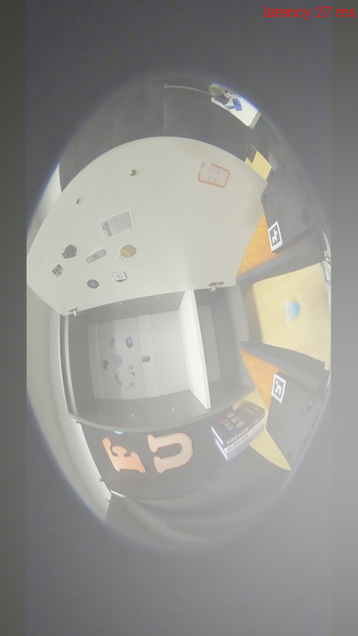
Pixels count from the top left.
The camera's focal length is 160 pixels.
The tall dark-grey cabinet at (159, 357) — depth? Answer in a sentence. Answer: The picture puts the tall dark-grey cabinet at (159, 357) at a depth of 699 mm.
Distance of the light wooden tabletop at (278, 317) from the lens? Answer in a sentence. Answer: The depth of the light wooden tabletop at (278, 317) is 439 mm.
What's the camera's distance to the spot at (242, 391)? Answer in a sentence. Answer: The distance between the lens and the spot at (242, 391) is 470 mm.
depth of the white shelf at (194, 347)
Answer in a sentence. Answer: Along the camera's viewing axis, the white shelf at (194, 347) is 538 mm out.
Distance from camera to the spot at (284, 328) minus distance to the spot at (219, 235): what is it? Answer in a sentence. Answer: From the camera, the spot at (284, 328) is more distant than the spot at (219, 235) by 139 mm.
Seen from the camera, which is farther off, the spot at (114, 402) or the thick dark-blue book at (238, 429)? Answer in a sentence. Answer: Of the spot at (114, 402) and the thick dark-blue book at (238, 429), the camera is farther from the spot at (114, 402).
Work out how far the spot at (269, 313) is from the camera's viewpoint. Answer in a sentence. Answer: From the lens, the spot at (269, 313) is about 486 mm away.
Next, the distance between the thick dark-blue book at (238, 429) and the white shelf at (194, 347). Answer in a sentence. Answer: The vector from the thick dark-blue book at (238, 429) to the white shelf at (194, 347) has a length of 393 mm.
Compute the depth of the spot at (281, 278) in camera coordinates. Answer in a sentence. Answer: From the viewpoint of this photo, the spot at (281, 278) is 406 mm away.
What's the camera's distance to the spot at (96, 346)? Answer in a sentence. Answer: The z-distance from the camera to the spot at (96, 346) is 661 mm.
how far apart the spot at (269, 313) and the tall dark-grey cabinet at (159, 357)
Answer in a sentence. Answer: distance from the spot at (269, 313) to the tall dark-grey cabinet at (159, 357) is roughly 544 mm
